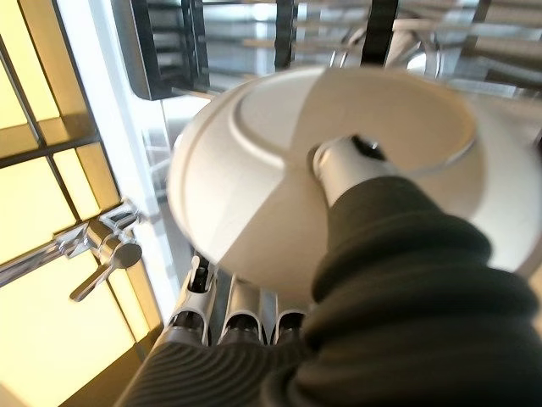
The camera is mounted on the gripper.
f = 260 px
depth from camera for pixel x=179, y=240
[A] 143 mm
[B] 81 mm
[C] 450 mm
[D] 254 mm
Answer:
C
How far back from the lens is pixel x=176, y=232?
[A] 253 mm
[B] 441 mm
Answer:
B
